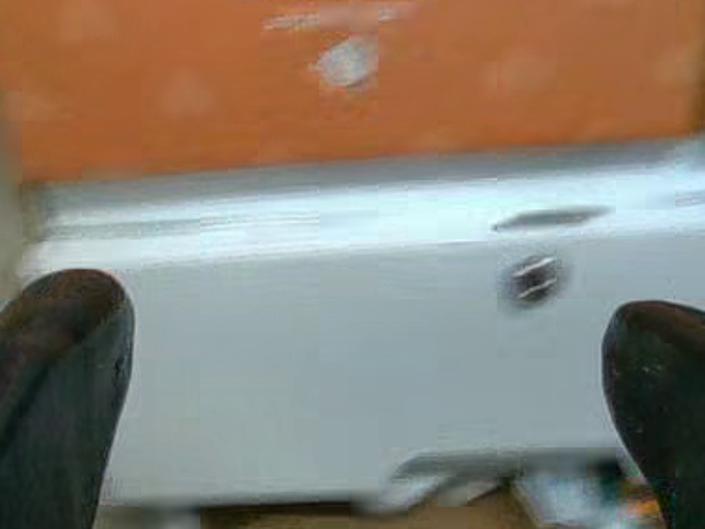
the depth at the surface at (x=492, y=117)?
(A) 47.8 cm
(B) 82.0 cm
(C) 27.9 cm
(D) 16.3 cm
(C)
Find the depth of the surface at (x=45, y=26).
(A) 55.5 cm
(B) 119.8 cm
(C) 25.7 cm
(C)
Find the distance between the surface at (x=175, y=41) and the camera.
(A) 53.4 cm
(B) 109.3 cm
(C) 26.1 cm
(D) 12.8 cm
(C)
Quick one: the surface at (x=512, y=58) nearer the lens than the surface at (x=626, y=431)?
(A) No
(B) Yes
(A)
What's the camera's distance to the surface at (x=127, y=136)?
(A) 79.7 cm
(B) 47.4 cm
(C) 16.8 cm
(D) 28.2 cm
(D)
Camera distance of the surface at (x=112, y=153)?
(A) 28.6 cm
(B) 15.6 cm
(A)
